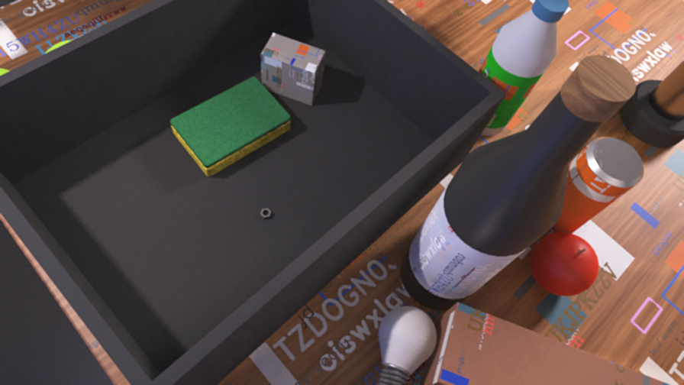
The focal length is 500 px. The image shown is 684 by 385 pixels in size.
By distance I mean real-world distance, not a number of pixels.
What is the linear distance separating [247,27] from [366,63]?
14.9 cm

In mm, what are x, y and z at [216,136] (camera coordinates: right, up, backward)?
(-133, 60, -527)

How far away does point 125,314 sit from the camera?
454 mm

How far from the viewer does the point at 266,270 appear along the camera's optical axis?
489 millimetres

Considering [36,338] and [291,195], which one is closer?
[291,195]

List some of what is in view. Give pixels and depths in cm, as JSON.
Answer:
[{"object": "can", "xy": [597, 181], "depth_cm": 43.7}, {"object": "bottle", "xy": [521, 58], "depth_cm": 49.5}, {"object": "bulb", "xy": [404, 344], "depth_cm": 42.7}]

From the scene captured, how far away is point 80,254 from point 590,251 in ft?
1.611

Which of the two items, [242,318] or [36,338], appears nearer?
[242,318]

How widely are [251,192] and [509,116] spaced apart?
30.7 centimetres

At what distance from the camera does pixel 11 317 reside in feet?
3.813

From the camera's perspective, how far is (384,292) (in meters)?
0.496

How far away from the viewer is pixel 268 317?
397mm

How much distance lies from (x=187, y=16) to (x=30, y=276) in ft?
3.274

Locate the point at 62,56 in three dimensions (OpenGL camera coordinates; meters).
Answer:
(-0.248, 0.120, -0.439)

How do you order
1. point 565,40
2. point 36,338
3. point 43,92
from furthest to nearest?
point 36,338
point 565,40
point 43,92

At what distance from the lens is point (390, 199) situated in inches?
16.73

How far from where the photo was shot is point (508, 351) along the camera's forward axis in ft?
1.367

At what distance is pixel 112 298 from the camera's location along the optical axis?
1.508 feet
